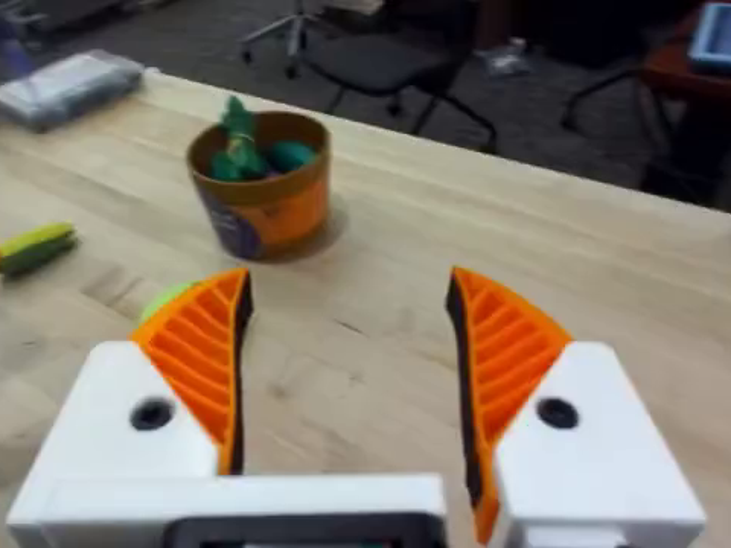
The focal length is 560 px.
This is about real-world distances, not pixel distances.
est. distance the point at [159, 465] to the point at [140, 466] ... 0.3cm
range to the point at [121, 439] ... 10.7cm
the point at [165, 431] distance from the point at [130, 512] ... 2.0cm
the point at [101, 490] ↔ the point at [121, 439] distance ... 1.4cm
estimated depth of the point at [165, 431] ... 10.8cm
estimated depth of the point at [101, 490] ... 9.3cm
